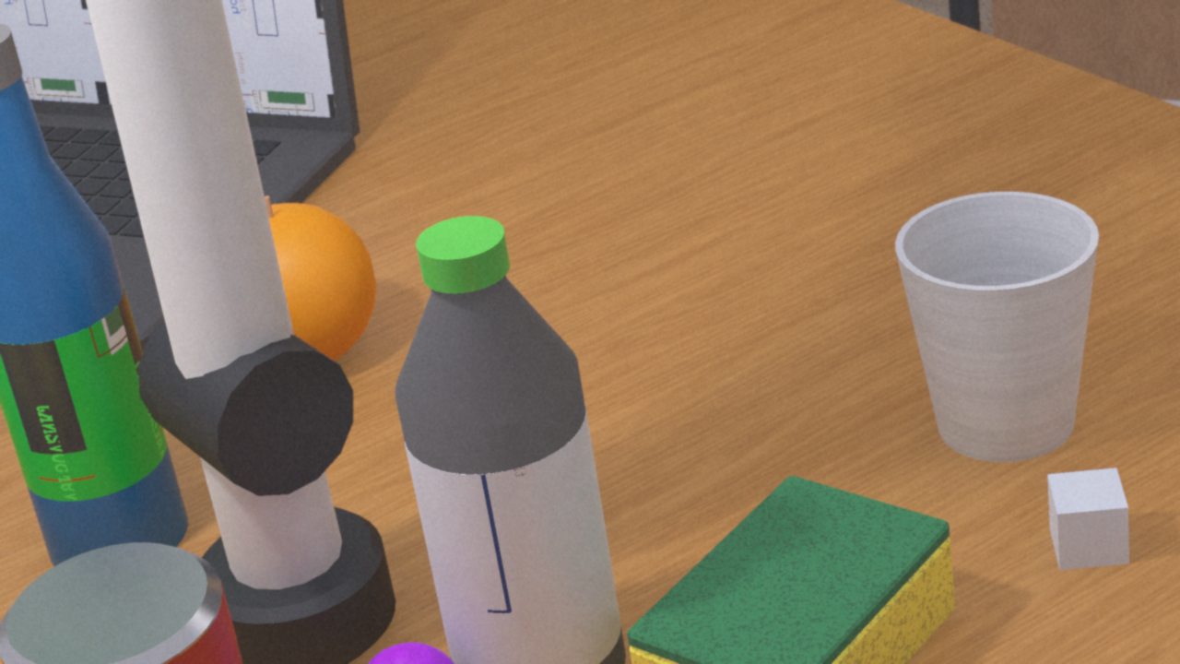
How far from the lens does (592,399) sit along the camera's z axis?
1.02m

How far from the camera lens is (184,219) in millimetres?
790

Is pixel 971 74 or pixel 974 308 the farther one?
pixel 971 74

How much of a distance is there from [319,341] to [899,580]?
33.6 cm

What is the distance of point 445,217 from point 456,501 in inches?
16.47

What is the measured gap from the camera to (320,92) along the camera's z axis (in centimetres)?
126.5

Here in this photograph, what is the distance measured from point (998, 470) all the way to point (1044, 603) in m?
0.09

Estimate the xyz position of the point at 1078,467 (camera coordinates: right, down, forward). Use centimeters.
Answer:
(19.7, 5.4, 92.6)

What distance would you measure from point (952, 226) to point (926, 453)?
0.09 m

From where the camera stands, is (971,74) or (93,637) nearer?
(93,637)

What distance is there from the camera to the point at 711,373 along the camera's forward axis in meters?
1.03

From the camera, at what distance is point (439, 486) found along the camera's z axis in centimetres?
79.2

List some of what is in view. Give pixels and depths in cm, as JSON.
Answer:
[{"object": "bottle", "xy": [503, 465], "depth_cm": 78.0}, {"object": "cup", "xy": [1004, 333], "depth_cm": 89.4}]

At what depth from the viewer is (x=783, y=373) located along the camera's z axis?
1.02 metres

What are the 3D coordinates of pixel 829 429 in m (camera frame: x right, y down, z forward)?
(0.101, 0.041, 0.974)

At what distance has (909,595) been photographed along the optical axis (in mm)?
824

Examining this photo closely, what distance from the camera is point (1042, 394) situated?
91.6cm

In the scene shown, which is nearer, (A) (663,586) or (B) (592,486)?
(B) (592,486)
